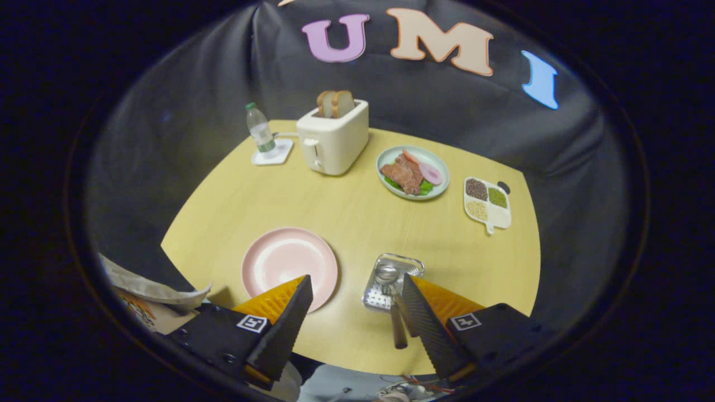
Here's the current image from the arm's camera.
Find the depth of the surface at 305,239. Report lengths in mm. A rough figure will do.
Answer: roughly 383 mm
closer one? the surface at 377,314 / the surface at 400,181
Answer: the surface at 377,314
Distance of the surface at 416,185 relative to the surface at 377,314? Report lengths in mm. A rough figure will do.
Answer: roughly 337 mm
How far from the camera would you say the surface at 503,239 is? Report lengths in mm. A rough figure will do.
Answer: roughly 379 mm
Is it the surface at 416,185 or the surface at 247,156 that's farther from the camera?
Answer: the surface at 247,156
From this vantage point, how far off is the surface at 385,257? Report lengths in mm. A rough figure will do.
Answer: roughly 278 mm
